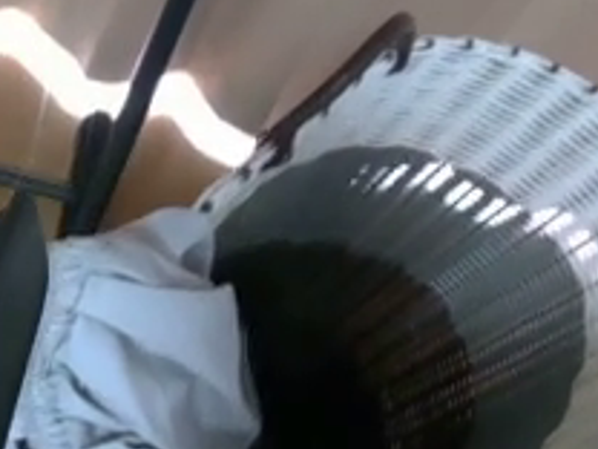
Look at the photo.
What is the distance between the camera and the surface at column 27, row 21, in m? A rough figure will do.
around 1.02 metres
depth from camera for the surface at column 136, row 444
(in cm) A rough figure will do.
around 47 centimetres
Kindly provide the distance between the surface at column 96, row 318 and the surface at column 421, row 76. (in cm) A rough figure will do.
around 36 centimetres
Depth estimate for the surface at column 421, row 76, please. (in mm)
around 714 millimetres
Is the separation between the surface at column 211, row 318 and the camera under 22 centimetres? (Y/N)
N
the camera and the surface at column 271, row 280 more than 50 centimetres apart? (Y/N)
Y
